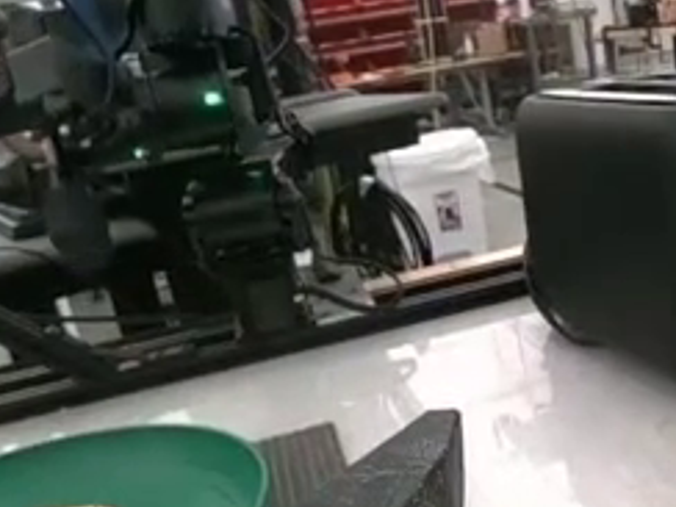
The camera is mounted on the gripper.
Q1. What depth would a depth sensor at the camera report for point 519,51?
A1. That's 497.4 centimeters.

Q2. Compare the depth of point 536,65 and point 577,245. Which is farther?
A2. That's point 536,65.

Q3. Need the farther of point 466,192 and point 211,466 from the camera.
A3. Probably point 466,192.

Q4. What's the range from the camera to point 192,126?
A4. 67.8 centimeters from the camera.

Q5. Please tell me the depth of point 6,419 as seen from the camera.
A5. 78.0 centimeters, roughly.

